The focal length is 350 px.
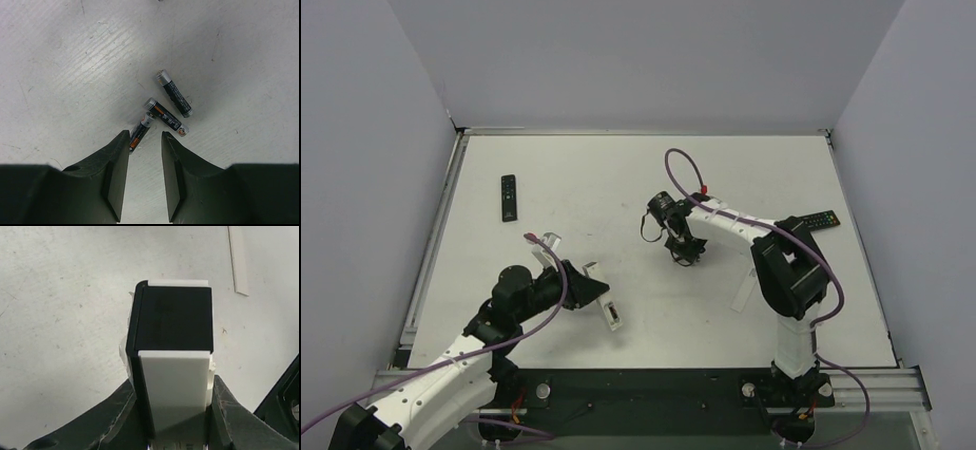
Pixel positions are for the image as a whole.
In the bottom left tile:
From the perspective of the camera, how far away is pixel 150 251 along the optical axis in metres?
0.346

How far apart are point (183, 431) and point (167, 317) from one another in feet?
0.154

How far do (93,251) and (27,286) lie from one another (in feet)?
0.230

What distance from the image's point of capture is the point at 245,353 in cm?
42.2

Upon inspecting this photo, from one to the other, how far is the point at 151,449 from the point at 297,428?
1.274 ft

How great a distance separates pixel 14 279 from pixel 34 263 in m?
0.021

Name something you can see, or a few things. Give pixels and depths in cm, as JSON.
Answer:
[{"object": "white remote control", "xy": [172, 389], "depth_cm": 9.9}]

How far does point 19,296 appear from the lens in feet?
0.814

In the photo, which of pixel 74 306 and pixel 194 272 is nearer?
pixel 74 306

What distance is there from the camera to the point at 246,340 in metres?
0.430

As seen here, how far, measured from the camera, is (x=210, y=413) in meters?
0.105

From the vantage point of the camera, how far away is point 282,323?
51.0 centimetres

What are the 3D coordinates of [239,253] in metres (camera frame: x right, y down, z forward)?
(0.123, -0.116, 0.461)

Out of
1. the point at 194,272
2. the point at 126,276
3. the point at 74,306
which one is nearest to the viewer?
the point at 74,306

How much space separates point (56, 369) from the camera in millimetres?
254

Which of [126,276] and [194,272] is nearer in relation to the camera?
[126,276]

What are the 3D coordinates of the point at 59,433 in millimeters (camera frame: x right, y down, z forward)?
(-21, 23, 85)

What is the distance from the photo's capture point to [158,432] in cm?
12.3
